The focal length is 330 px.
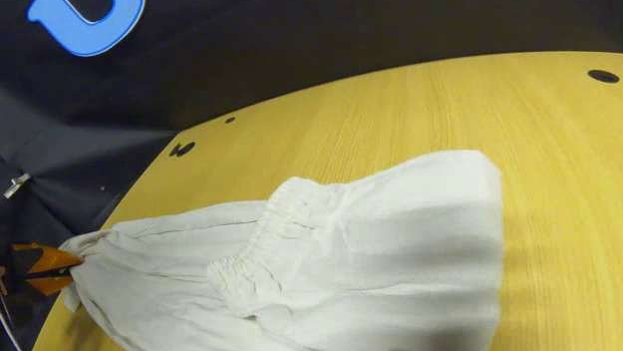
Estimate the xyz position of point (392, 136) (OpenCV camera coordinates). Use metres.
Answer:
(0.107, -0.062, 0.418)

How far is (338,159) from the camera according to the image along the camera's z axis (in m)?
0.416

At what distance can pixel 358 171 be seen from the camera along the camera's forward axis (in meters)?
0.379

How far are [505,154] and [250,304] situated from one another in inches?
12.61

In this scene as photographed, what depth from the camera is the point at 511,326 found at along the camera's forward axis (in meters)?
0.167

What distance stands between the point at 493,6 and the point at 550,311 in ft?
1.727

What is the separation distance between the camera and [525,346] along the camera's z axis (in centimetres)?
15.0

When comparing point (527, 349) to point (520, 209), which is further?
point (520, 209)

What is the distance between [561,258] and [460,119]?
0.260 m

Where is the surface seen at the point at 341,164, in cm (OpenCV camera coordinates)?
(3.8, -1.7, 40.5)

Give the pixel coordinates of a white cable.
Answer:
[10, 335]

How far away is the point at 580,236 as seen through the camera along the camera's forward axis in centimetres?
19.5

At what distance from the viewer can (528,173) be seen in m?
0.277

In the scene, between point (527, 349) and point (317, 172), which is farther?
point (317, 172)

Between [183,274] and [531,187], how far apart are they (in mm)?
386

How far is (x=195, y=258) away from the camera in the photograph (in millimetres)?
340

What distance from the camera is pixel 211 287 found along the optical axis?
29.1 centimetres

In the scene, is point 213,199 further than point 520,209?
Yes
